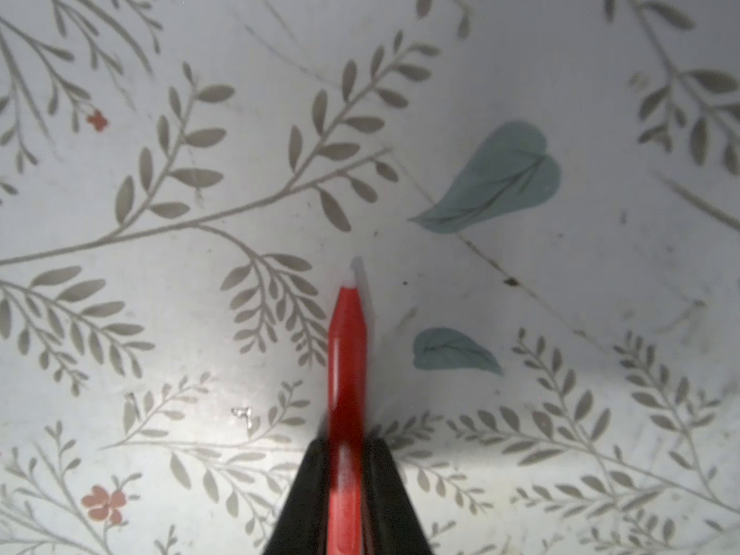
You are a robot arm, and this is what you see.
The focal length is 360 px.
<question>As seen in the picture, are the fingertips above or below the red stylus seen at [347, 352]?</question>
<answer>Below.</answer>
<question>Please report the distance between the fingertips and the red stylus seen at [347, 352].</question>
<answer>30 millimetres.</answer>
